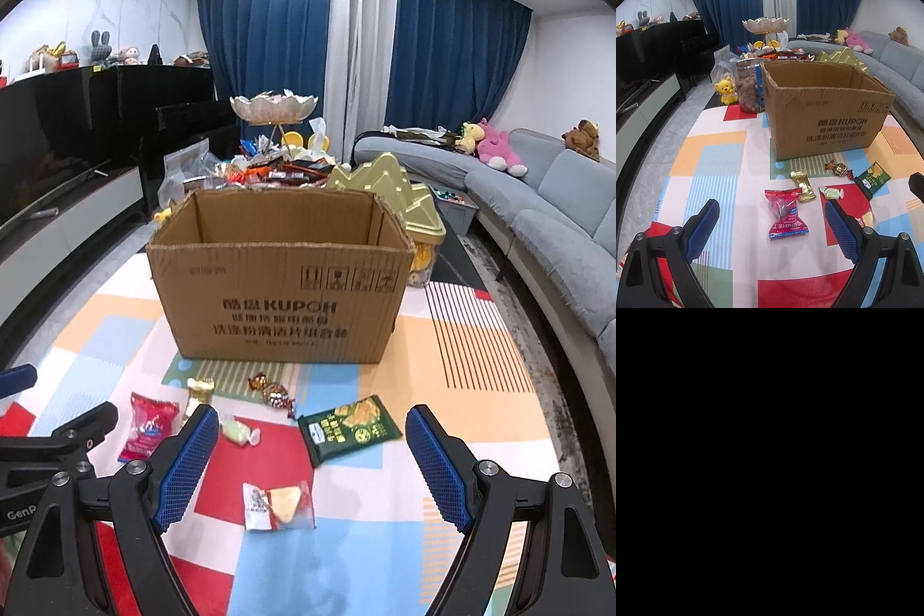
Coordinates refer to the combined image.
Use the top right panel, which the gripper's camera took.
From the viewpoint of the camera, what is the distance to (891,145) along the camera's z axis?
295 millimetres

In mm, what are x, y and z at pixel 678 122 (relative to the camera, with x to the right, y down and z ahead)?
(-857, -300, 1157)

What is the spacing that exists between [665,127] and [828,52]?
2054mm

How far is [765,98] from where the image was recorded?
0.957ft

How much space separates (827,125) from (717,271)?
0.953ft

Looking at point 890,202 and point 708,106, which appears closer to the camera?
point 890,202

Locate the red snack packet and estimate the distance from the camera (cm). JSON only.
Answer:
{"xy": [787, 214], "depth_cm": 18.6}

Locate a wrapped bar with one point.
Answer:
[803,185]

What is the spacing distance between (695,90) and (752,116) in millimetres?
1726

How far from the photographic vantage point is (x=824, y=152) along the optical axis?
281 mm

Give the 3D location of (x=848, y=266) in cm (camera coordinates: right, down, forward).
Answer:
(11.9, 16.7, 14.6)

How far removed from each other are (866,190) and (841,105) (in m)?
0.159

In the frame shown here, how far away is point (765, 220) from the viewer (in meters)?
0.211

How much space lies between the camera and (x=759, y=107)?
388 mm

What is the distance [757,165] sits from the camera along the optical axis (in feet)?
0.922

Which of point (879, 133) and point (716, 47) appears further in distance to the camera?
point (716, 47)

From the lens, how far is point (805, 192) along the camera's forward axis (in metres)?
0.230

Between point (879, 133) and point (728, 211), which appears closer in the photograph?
point (728, 211)

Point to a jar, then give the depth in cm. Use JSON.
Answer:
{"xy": [749, 86], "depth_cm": 33.6}

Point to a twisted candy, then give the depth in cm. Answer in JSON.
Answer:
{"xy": [839, 168], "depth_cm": 24.4}

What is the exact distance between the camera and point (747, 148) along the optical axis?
311mm
